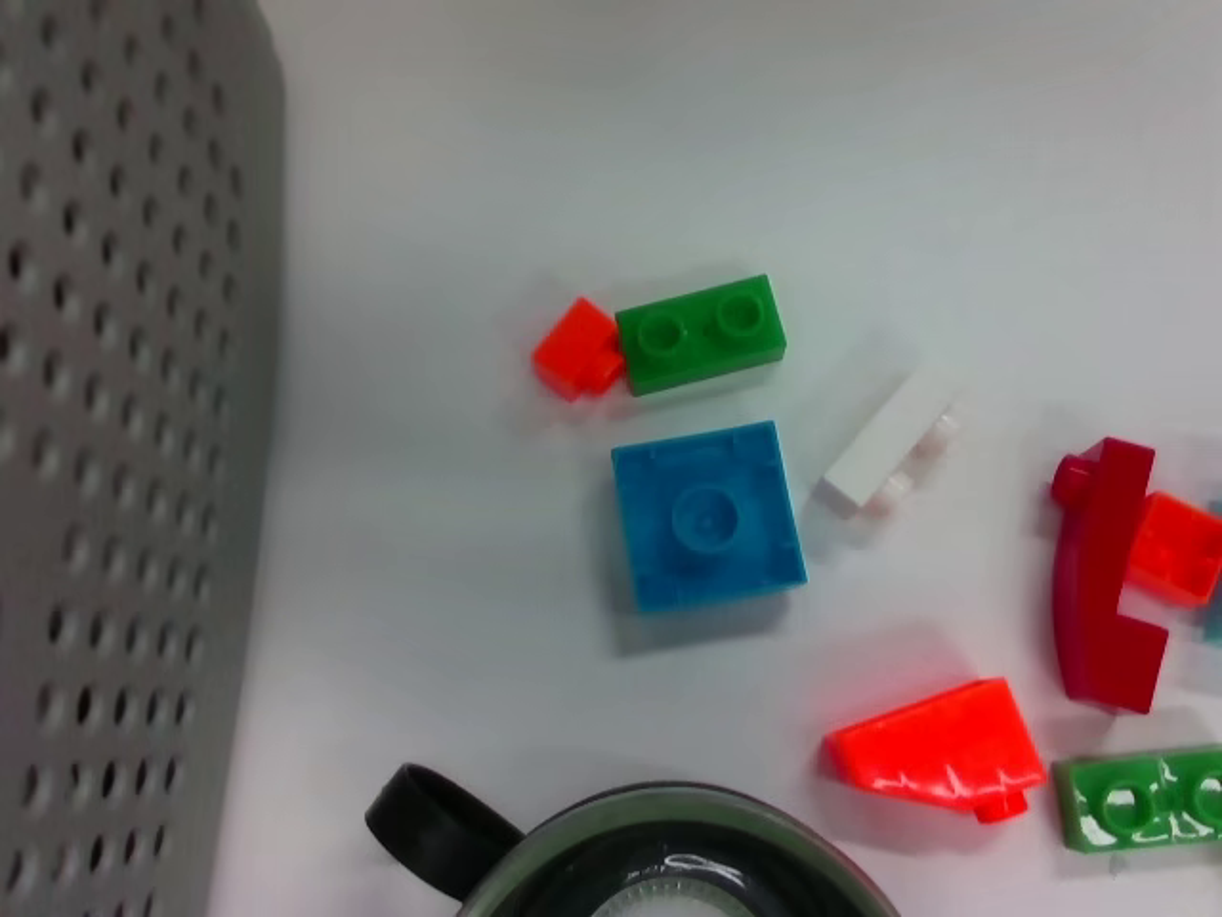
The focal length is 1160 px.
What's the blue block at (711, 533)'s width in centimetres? 3.2
